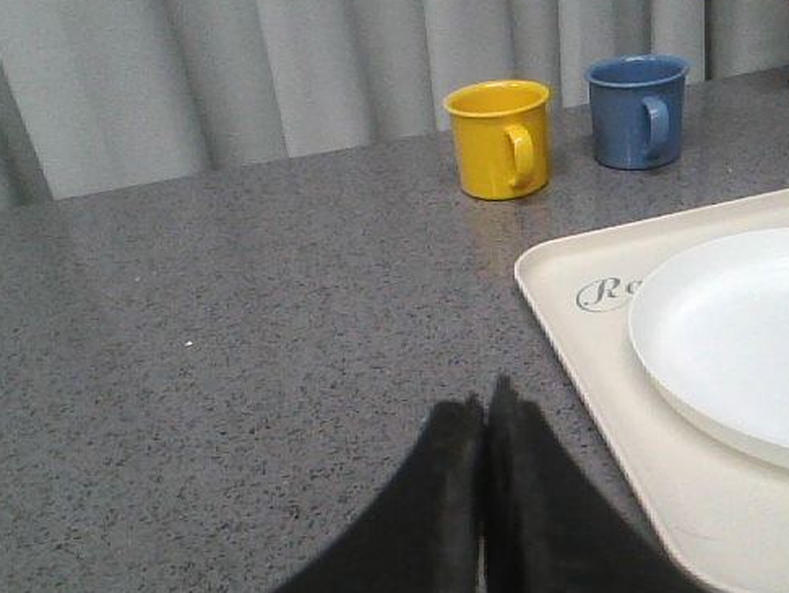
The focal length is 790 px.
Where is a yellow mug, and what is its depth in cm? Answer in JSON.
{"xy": [500, 142], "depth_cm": 56.5}
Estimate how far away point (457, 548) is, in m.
0.079
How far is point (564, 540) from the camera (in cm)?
8.0
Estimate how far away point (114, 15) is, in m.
0.637
